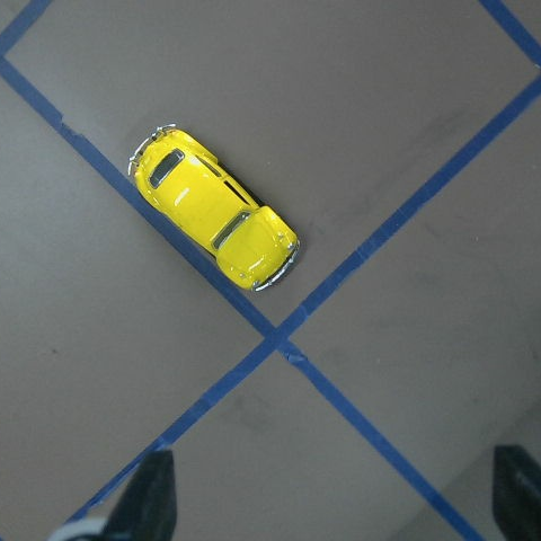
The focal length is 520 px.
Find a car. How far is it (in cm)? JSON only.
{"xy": [175, 174], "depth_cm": 29.7}
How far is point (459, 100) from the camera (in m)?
0.322
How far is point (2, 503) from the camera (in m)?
0.357
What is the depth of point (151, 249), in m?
0.336
